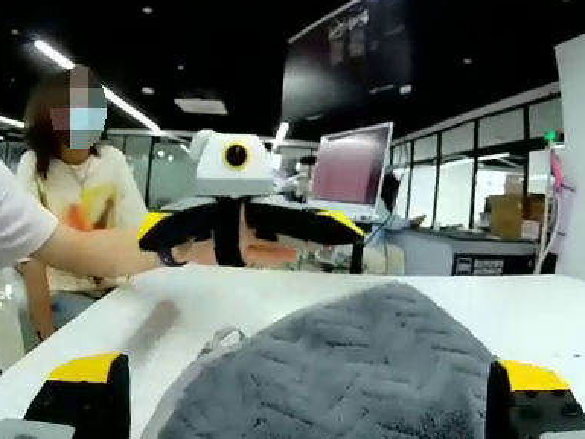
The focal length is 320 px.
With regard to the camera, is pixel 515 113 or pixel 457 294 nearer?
pixel 457 294

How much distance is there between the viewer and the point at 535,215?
7.656 ft

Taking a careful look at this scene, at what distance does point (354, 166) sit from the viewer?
860mm

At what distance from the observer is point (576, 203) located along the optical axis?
176.2 centimetres

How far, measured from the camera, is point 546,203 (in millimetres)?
1964

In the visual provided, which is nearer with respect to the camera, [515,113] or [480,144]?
[515,113]

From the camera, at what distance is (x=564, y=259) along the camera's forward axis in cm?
183.7

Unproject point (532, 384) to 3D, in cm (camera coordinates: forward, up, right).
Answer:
(7.1, -5.3, 7.5)

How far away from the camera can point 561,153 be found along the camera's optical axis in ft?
6.274

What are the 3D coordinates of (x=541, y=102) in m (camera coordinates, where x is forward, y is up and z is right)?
(2.657, 1.299, 2.772)

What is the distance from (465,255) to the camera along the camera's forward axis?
1.961 meters

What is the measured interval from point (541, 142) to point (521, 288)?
3.175 metres

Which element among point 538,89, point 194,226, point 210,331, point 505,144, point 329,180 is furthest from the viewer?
point 505,144

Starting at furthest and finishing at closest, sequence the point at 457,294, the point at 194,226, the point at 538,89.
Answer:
the point at 538,89
the point at 457,294
the point at 194,226

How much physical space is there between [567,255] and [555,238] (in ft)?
0.601

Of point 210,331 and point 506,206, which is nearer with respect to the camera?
point 210,331

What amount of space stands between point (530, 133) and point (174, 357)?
3.984 m

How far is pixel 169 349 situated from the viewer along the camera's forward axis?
0.284 m

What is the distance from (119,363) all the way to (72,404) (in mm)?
30

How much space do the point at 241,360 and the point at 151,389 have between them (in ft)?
0.314

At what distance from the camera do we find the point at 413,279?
715 mm

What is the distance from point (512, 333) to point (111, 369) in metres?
0.477

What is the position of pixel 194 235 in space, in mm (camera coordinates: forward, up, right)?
(286, -15, -89)
